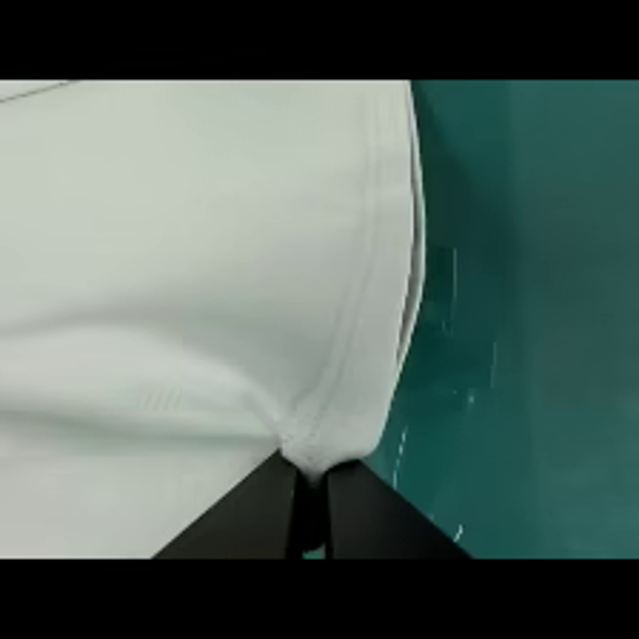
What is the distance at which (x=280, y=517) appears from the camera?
118mm

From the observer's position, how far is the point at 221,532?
112 millimetres

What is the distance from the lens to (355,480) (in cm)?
13.9

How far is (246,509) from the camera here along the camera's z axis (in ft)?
0.401

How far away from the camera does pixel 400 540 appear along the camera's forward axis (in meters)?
0.111
